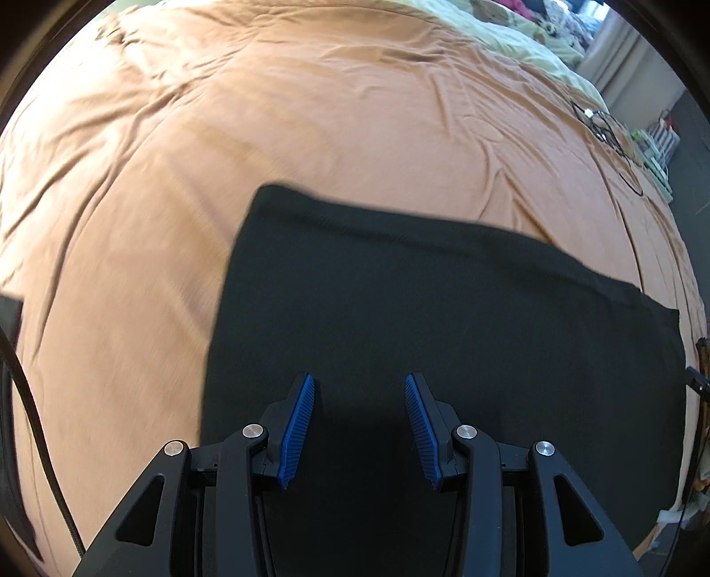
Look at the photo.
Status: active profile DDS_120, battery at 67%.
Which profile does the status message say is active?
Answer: DDS_120
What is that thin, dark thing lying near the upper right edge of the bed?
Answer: It looks like a thin black cable or cord.
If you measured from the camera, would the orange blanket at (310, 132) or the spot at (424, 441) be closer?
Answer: the spot at (424, 441)
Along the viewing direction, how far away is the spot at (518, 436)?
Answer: 12.3 centimetres
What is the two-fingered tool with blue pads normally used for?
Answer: It is used for grasping and holding objects.
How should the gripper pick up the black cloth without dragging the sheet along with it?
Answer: Pinch only its edge and lift gently.
